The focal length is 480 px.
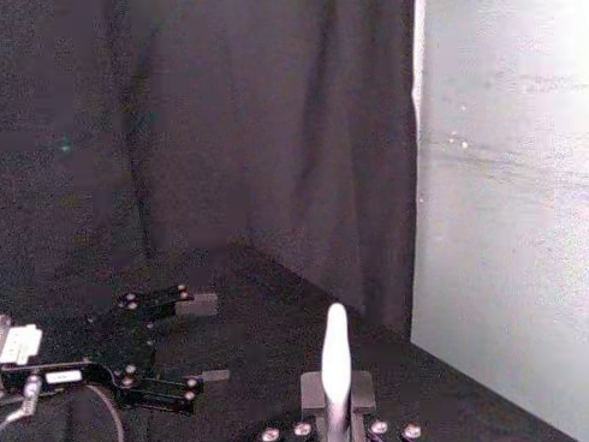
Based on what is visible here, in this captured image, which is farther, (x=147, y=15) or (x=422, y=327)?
(x=422, y=327)

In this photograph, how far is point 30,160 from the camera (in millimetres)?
699

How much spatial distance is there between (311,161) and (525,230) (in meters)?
0.379

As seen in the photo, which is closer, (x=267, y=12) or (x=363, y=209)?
(x=267, y=12)

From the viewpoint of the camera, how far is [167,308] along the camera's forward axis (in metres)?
0.393

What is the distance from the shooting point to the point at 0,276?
0.733m

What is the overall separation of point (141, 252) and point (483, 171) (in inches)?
23.33

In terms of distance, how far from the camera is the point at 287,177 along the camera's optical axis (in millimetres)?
874

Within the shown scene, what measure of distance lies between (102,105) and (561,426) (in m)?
0.877

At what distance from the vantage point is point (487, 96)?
73.9cm

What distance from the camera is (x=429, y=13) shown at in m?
0.796

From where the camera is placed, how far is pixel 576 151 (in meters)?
0.642

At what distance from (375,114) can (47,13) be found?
0.534 metres

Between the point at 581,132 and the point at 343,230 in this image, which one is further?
the point at 343,230

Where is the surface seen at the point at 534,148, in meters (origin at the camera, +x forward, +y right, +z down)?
(0.692, 0.357, -0.108)

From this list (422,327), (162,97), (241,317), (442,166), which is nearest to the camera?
(241,317)

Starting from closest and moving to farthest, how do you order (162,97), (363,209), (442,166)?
(162,97)
(442,166)
(363,209)

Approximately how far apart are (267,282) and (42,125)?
40.3 cm

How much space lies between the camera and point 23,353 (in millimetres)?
328

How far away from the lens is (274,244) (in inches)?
35.97

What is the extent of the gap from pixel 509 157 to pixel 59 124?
685 mm

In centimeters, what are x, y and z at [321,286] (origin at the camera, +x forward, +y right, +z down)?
(95.1, 5.4, 13.1)

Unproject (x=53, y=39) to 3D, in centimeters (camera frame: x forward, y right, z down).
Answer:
(66.2, -33.9, -25.7)
